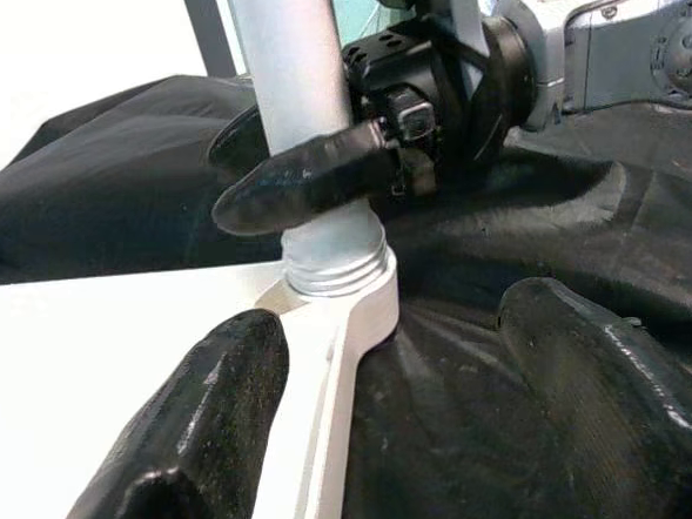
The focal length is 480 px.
Prompt: Estimate the distance between the camera and point (329, 76). Measure in cm. Answer in a sentence.
Response: Along the camera's viewing axis, point (329, 76) is 18.5 centimetres out.

Prompt: Is the distance from the camera to point (640, 418) smaller than the distance from the camera to point (569, 56)?
Response: yes

Prompt: Roughly how far is point (569, 56) from point (306, 216) in the actual scene (cm)? Answer in a sentence.
Response: A string stretched from point (569, 56) to point (306, 216) would measure 12.7 centimetres.

Prompt: Depth of point (306, 216) from the viewer (cm)? Answer in a sentence.
Response: Seen from the camera, point (306, 216) lies at a depth of 18.1 centimetres.

Prompt: Point (529, 195) further away than point (649, 386)?
Response: yes

